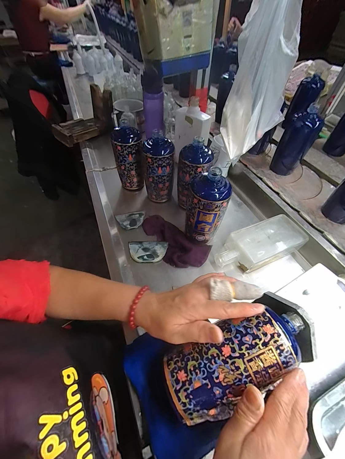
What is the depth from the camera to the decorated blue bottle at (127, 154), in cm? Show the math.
Edges: (125, 125), (129, 191)
Real size parallel to the image plane ~ 19.1 cm
Size in the image = sqrt((129 - 125)**2 + (191 - 125)**2) = 66 px
Focal length ~ 180 px
Depth = focal length * real size / size in the image = 180 * 19.1 / 66 = 52.1 cm
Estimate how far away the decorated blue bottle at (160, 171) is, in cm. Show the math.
Edges: (158, 132), (158, 202)
Real size parallel to the image plane ~ 18.9 cm
Size in the image = 202 - 132 = 70 px
Depth = focal length * real size / size in the image = 180 * 18.9 / 70 = 48.6 cm
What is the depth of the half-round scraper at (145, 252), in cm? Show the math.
Edges: (128, 248), (167, 247)
Real size parallel to the image plane ~ 9.3 cm
Size in the image = sqrt((167 - 128)**2 + (248 - 247)**2) = 39 px
Depth = focal length * real size / size in the image = 180 * 9.3 / 39 = 42.9 cm
